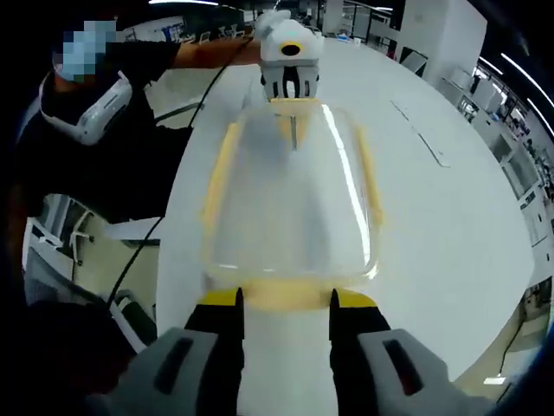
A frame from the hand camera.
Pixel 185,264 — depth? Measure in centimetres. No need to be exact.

roughly 21 centimeters

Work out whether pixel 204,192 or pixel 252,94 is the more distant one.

pixel 252,94

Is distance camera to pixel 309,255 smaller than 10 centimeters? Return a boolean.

false

